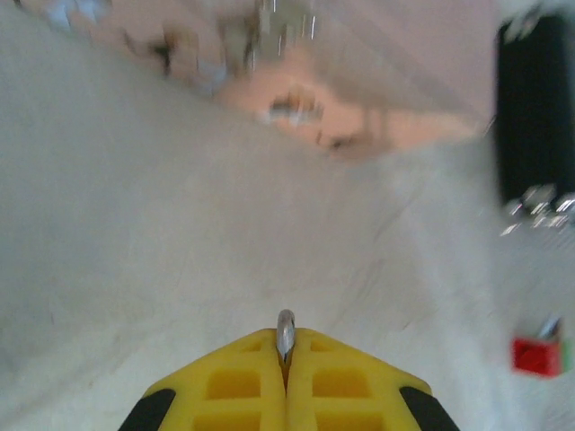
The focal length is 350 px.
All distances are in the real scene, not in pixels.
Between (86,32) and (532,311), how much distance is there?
488 mm

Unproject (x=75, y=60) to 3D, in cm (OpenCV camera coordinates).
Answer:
(-8.3, -6.3, 14.0)

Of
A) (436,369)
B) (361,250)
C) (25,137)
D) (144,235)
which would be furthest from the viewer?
(436,369)

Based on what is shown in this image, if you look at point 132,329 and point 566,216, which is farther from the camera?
point 566,216

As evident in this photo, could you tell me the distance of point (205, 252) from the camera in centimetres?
16.8

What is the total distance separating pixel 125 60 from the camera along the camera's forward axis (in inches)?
5.99

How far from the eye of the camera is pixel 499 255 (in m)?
0.364

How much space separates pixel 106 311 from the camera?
141 mm

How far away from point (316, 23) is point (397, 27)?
0.122ft

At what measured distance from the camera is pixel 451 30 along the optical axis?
15.4 centimetres

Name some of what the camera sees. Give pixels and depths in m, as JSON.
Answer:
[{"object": "black case", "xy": [535, 118], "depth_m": 0.335}]

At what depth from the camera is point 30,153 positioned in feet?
0.424

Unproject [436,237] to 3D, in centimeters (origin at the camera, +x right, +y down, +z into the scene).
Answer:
(12.8, 1.7, 29.2)

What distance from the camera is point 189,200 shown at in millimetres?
165

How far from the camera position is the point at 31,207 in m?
0.128

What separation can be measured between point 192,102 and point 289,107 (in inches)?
1.85

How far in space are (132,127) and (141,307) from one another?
0.077m

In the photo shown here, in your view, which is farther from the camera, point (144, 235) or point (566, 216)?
point (566, 216)
